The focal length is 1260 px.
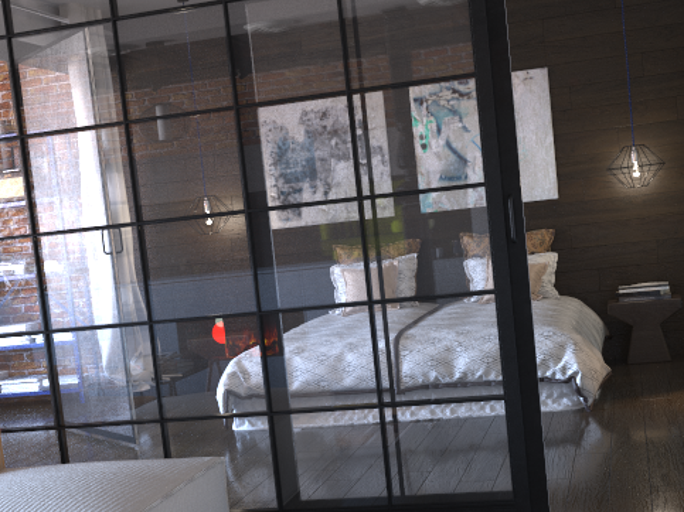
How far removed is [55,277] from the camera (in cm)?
477

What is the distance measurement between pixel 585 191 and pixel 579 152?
26 cm

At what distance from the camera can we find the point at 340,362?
455cm

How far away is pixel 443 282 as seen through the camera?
445cm

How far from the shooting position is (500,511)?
14.6 feet

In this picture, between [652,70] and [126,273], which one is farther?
[652,70]

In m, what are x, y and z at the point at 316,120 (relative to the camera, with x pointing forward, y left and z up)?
(4.52, 0.09, 0.48)

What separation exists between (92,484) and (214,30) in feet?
5.68

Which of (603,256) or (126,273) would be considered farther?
(603,256)

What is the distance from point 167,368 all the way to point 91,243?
0.55 meters

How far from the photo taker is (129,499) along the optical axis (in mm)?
3671

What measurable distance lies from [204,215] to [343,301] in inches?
23.8

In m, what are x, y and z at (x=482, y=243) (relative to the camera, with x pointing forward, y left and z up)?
(4.42, -0.49, 0.04)

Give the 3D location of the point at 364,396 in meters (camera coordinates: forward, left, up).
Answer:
(4.54, -0.08, -0.51)

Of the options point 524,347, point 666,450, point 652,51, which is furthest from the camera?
point 652,51

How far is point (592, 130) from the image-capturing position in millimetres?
8451

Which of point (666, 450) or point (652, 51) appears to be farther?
point (652, 51)

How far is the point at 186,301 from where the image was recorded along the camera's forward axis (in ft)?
15.3

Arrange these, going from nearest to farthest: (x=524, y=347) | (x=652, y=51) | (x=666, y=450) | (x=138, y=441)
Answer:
(x=524, y=347)
(x=138, y=441)
(x=666, y=450)
(x=652, y=51)

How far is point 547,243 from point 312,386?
4219 millimetres

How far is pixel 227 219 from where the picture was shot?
15.1ft

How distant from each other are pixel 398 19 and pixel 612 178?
4306mm

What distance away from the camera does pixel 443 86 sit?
4.42 meters
